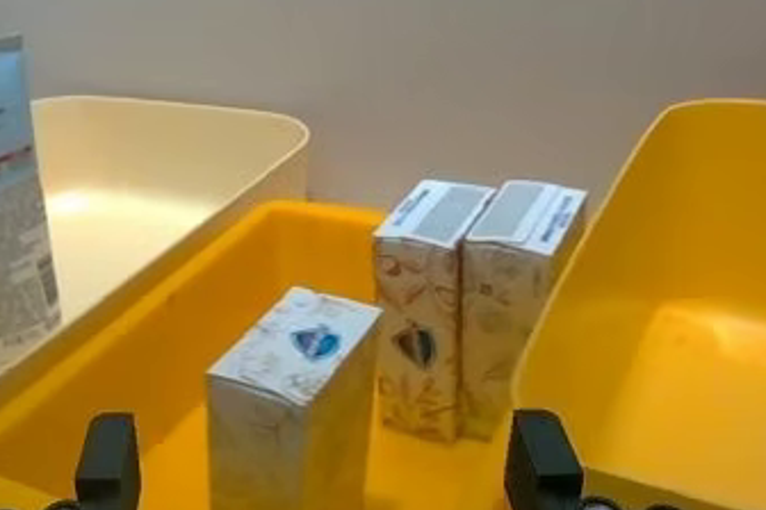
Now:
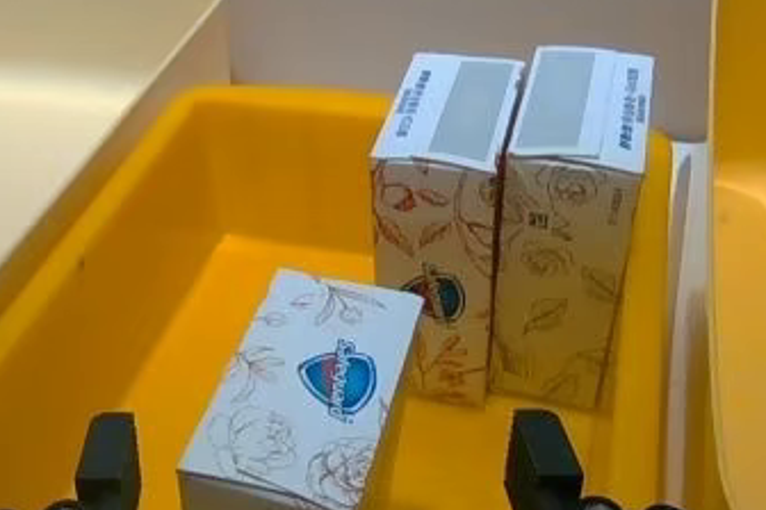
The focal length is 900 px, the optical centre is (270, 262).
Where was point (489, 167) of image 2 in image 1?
[449, 246]
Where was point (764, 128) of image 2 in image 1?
[715, 271]
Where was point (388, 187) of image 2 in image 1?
[383, 258]
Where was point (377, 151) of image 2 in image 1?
[377, 232]
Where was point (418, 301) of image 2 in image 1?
[379, 314]
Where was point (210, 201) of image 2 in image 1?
[275, 287]
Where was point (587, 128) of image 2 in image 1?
[522, 227]
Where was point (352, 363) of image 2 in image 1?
[326, 336]
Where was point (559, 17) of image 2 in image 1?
[563, 179]
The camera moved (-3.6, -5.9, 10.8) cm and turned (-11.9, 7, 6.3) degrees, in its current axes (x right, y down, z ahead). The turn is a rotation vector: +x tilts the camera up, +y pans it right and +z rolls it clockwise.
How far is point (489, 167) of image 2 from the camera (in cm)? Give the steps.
In image 1: (449, 246)
Lens distortion: small
With the camera's turn undone = (449, 246) rotated by (11.9, -7, -6.3) degrees = (327, 44)
Shift in x = 327 - 489 = -162 px
Pixels from centre = 327 - 270 = 57 px
Depth = (focal length * move right - pixels from centre * move ahead) / shift = (900 * (-3.6) - 57 * 10.8) / (-162) = (-3240 - 615.6) / (-162) = -3855.6 / (-162) = 23.8 cm
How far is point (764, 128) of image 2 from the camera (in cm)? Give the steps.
In image 1: (715, 271)
Lens distortion: small
With the camera's turn undone = (715, 271) rotated by (11.9, -7, -6.3) degrees = (582, 44)
Shift in x = 582 - 764 = -182 px
Pixels from centre = 582 - 270 = 312 px
Depth = (focal length * move right - pixels from centre * move ahead) / shift = (900 * (-3.6) - 312 * 10.8) / (-182) = (-3240 - 3369.6) / (-182) = -6609.6 / (-182) = 36.3 cm
